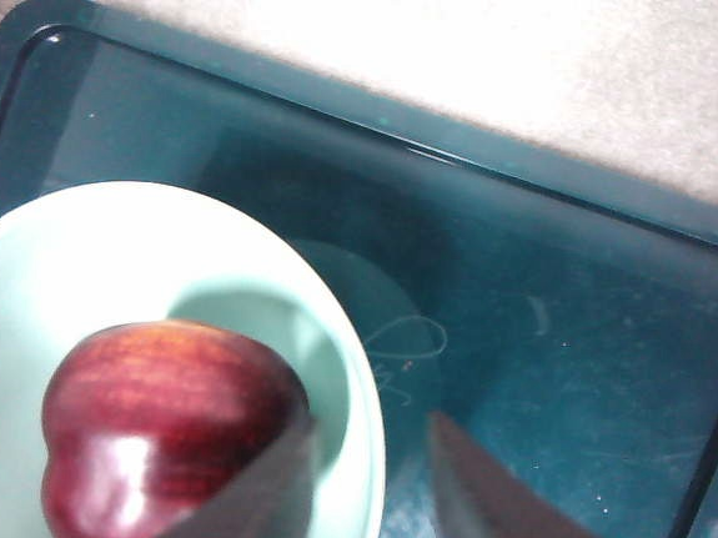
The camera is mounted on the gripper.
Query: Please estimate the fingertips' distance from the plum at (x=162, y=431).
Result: about 4.4 centimeters
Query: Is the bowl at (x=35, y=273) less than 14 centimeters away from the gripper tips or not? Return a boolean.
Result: true
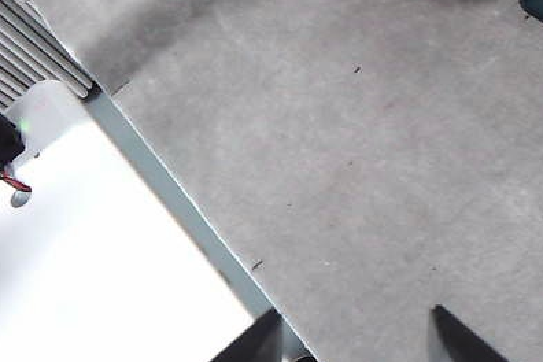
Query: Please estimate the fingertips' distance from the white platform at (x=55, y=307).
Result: about 37.7 centimeters
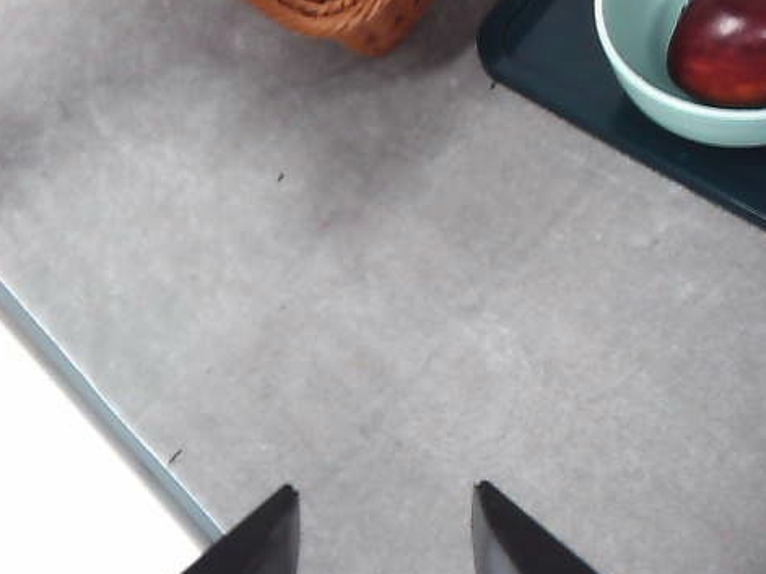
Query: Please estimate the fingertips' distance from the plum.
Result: about 25.4 centimeters
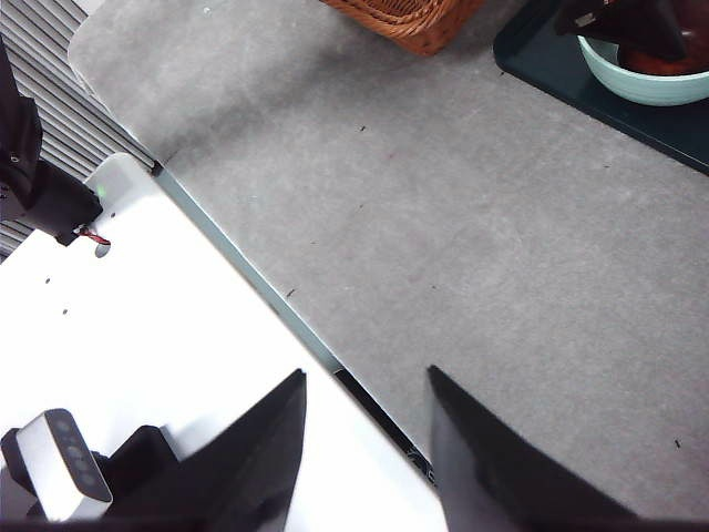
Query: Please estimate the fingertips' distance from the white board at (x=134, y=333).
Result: about 37.7 centimeters
